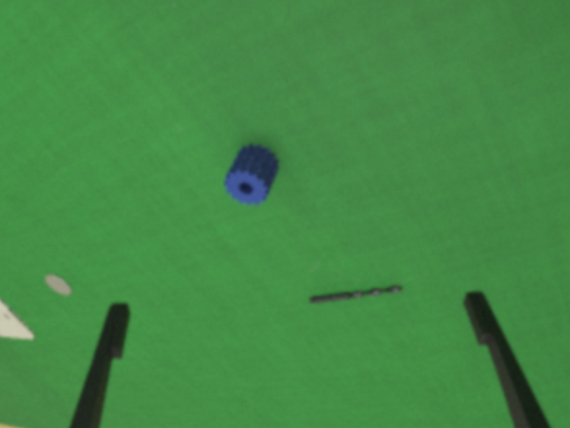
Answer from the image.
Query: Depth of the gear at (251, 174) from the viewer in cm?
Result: 22.5 cm
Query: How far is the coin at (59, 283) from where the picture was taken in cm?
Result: 37.1 cm
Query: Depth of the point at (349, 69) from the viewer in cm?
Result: 20.0 cm
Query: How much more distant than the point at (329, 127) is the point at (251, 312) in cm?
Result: 10.9 cm
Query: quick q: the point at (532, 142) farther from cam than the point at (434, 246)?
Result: no
